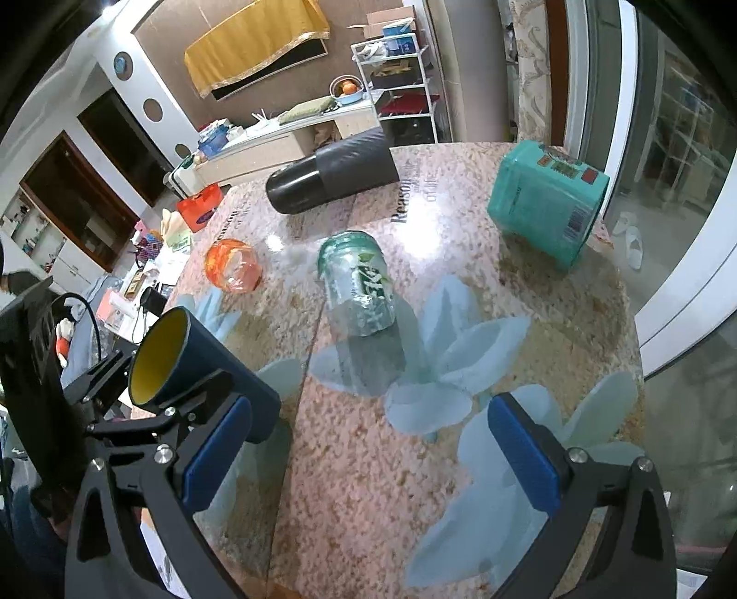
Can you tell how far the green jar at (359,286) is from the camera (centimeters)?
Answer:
21.8 centimeters
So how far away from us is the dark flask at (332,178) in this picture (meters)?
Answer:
0.328 meters
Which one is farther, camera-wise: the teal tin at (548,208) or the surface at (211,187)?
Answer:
the surface at (211,187)
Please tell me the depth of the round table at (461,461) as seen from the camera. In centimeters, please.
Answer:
19.1 centimeters
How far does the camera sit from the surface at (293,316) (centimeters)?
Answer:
30.2 centimeters
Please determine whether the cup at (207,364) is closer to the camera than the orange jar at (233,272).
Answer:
yes
